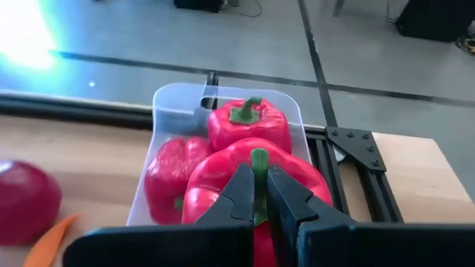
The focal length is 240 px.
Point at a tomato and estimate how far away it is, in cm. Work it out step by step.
Position in the image: (30, 191)
Edges: (30, 165), (30, 242)
Size in pixels = 242 - 165 = 77 px
Real size: about 6.4 cm
Distance from the camera = focal length * real size / size in pixels = 240 * 6.4 / 77 = 19.9 cm
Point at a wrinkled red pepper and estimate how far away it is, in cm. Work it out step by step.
Position in the image: (182, 153)
Edges: (153, 218), (188, 138)
Size in pixels = sqrt((188 - 153)^2 + (218 - 138)^2) = 87 px
Real size: about 7.3 cm
Distance from the camera = focal length * real size / size in pixels = 240 * 7.3 / 87 = 20.1 cm
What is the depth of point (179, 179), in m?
0.188
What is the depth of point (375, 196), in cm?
25.2
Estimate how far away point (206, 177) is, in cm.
12.6
